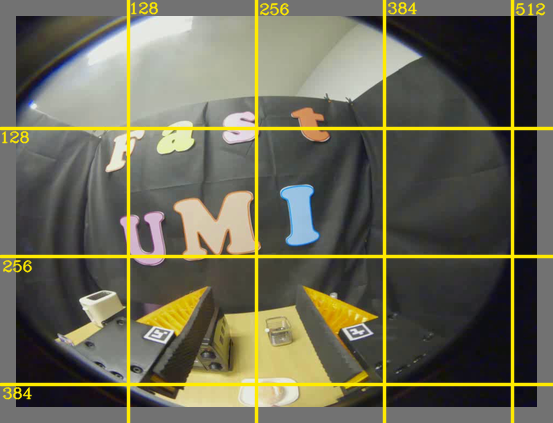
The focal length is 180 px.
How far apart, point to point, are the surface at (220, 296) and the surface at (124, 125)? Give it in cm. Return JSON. {"estimate_cm": 141.2}
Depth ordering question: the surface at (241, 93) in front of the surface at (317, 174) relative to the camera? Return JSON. {"estimate": false}
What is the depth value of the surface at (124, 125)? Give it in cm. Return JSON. {"estimate_cm": 74.2}
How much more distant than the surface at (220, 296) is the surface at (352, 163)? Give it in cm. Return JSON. {"estimate_cm": 13.6}
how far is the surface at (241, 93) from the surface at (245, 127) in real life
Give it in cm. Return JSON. {"estimate_cm": 119.6}
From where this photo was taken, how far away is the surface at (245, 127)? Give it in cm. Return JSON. {"estimate_cm": 82.2}
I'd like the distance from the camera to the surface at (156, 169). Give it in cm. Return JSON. {"estimate_cm": 73.6}
